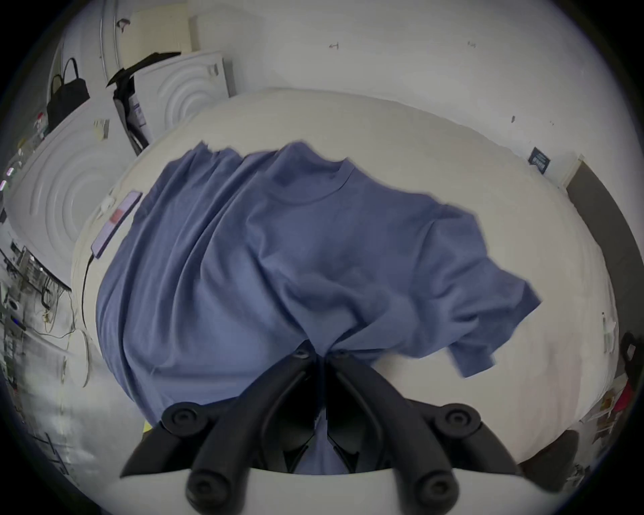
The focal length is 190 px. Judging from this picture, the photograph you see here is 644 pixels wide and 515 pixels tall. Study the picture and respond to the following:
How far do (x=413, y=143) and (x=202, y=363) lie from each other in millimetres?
516

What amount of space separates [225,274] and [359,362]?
15.1 centimetres

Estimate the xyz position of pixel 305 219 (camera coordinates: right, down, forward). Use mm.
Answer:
(-17, -41, 193)

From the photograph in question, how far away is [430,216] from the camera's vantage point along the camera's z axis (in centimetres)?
19.9

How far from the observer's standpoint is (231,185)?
0.724ft

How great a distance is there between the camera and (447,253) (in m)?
0.176

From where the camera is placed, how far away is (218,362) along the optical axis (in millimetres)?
141

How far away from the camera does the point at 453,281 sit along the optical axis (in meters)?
0.169

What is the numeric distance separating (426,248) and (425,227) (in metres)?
0.026

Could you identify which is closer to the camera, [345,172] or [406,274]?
[406,274]

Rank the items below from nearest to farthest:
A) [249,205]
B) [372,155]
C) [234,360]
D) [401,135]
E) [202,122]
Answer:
[234,360] < [249,205] < [372,155] < [401,135] < [202,122]

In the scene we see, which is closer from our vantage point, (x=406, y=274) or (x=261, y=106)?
(x=406, y=274)

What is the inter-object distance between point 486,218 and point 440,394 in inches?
10.18

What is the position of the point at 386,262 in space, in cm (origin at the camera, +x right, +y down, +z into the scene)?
(6.3, 0.4, 17.8)

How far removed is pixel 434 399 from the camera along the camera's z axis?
126 millimetres

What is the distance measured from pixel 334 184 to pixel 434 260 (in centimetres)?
14.2

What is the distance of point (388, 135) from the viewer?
0.358 m

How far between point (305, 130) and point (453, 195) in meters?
0.330

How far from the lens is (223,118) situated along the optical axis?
48.6 cm

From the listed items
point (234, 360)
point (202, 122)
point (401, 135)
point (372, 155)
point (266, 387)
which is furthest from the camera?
point (202, 122)

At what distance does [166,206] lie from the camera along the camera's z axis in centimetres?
23.1

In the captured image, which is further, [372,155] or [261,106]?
[261,106]

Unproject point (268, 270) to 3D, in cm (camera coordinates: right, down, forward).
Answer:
(-4.9, 1.1, 17.0)
